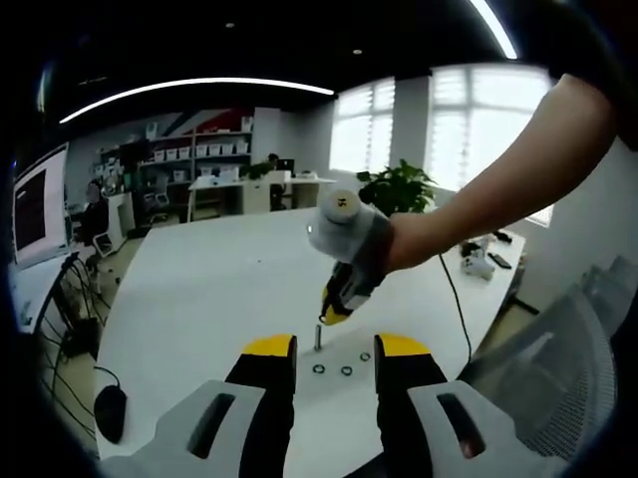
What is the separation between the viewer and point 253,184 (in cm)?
280.8

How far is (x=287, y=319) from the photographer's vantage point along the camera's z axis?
1.323ft

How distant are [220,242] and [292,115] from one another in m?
5.656

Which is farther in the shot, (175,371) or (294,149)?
(294,149)

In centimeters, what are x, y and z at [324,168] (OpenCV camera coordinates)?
(-19.3, -170.7, 463.5)

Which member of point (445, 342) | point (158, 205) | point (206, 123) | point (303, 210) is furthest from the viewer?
point (206, 123)

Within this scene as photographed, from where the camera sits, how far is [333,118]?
4.141m

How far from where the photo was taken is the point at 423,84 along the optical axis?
2104 millimetres

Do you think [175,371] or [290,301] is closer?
[175,371]

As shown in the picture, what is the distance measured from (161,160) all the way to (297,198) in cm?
357.4

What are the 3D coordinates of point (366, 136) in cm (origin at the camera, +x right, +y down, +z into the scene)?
(60.6, -192.7, 345.5)

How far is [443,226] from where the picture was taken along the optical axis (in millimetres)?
198

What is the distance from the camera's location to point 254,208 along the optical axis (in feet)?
9.570

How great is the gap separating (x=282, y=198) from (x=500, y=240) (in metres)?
3.995

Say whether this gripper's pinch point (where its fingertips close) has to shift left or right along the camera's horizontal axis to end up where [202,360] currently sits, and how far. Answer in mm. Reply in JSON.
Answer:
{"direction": "left", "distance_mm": 217}

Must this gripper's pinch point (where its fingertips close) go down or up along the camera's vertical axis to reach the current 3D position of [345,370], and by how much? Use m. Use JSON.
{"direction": "down", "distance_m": 0.155}

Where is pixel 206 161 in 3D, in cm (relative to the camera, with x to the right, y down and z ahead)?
(-306.7, -198.2, 420.1)

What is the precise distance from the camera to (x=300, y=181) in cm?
325.3

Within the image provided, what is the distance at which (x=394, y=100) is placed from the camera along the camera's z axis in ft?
8.499

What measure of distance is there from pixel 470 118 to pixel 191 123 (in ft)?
18.795

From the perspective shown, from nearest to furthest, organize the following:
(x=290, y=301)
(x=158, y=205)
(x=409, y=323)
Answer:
(x=409, y=323) < (x=290, y=301) < (x=158, y=205)

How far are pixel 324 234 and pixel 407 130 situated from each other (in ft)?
9.879

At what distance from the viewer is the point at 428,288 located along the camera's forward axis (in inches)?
21.35

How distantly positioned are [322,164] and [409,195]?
4152mm

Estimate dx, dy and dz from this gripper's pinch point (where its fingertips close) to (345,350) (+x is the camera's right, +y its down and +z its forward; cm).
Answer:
(2.5, 13.8, 21.4)

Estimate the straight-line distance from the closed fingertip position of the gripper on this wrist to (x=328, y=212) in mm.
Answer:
104
